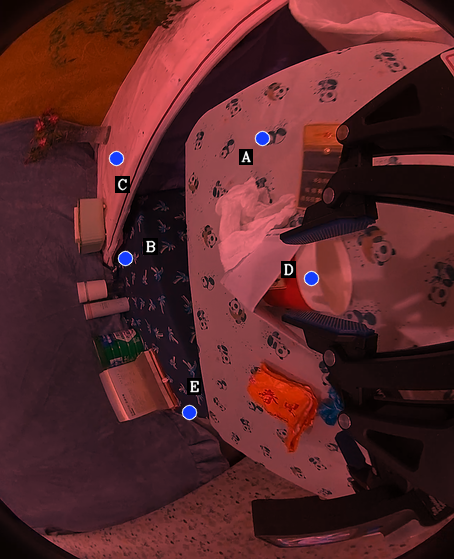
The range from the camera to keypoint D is 149 mm.
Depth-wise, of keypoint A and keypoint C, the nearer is keypoint A.
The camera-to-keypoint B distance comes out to 764 mm.
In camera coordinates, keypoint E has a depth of 558 mm.
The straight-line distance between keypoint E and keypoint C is 862 mm.
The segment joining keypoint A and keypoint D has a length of 187 mm.
